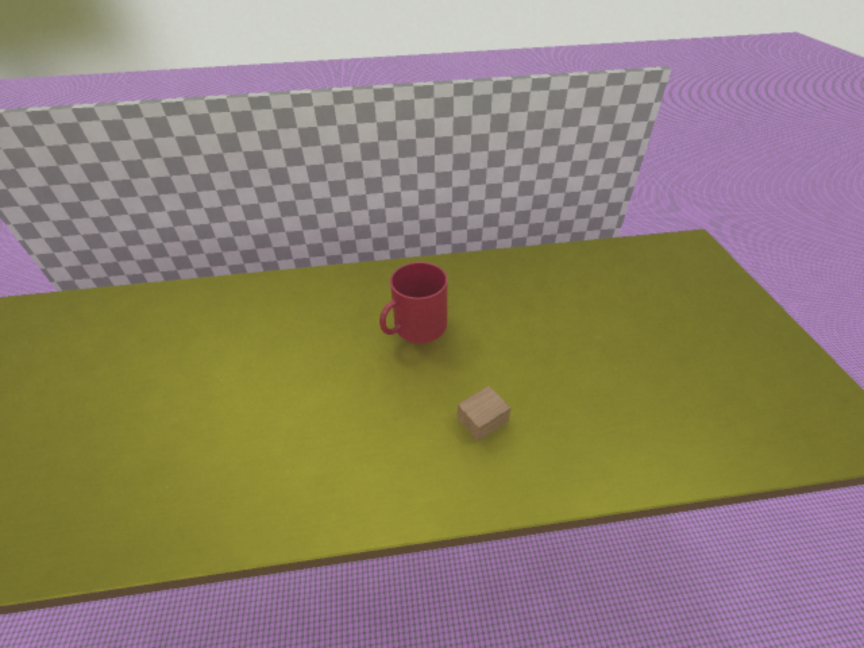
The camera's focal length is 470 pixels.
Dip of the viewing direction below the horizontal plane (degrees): 45
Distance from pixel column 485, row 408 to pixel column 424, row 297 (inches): 7
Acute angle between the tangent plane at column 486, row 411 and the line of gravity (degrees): 90
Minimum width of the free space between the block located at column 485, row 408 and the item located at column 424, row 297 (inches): 6
